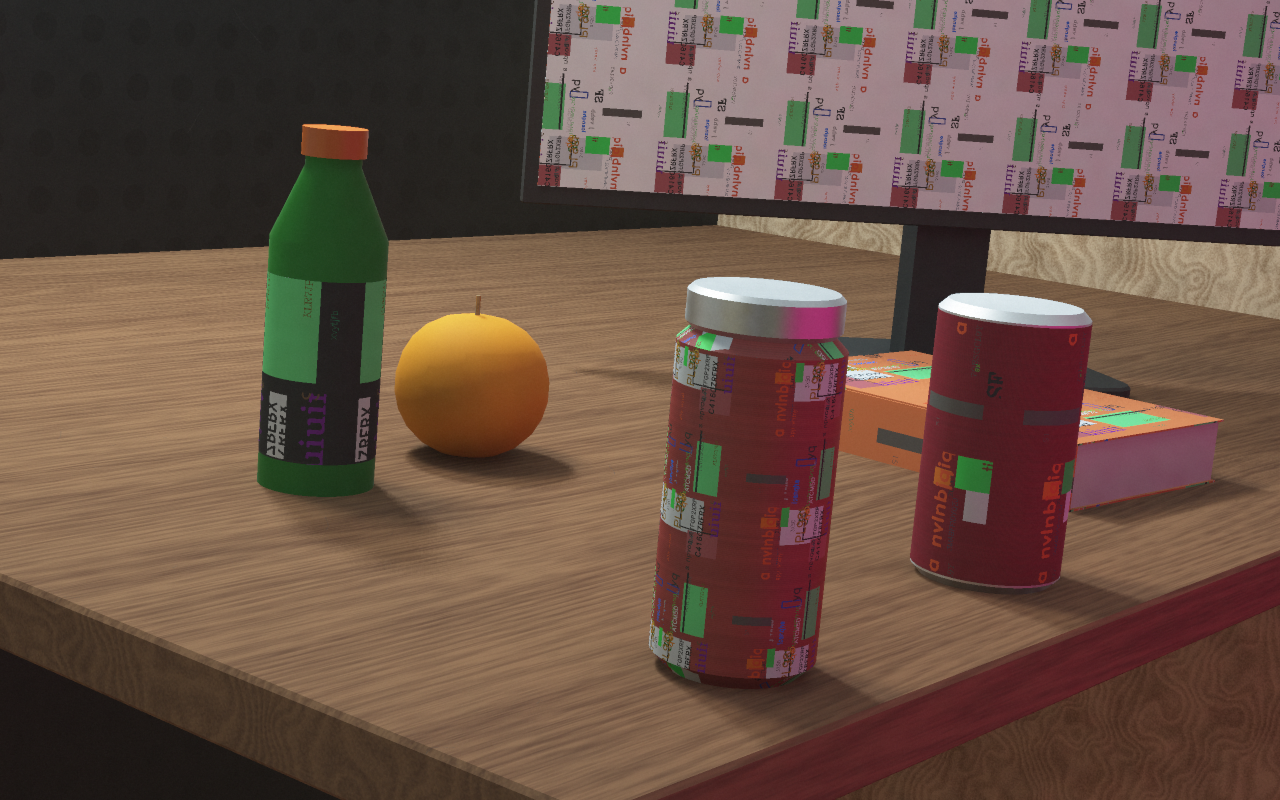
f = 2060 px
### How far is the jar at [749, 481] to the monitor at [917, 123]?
72.1 centimetres

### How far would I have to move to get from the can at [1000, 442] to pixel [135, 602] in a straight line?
35.9 centimetres

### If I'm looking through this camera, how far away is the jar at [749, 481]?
71.1 centimetres

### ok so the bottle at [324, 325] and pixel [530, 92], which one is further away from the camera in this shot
Pixel [530, 92]

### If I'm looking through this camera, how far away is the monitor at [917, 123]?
138.3 centimetres

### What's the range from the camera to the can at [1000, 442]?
86.8 centimetres

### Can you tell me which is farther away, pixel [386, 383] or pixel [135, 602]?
Pixel [386, 383]

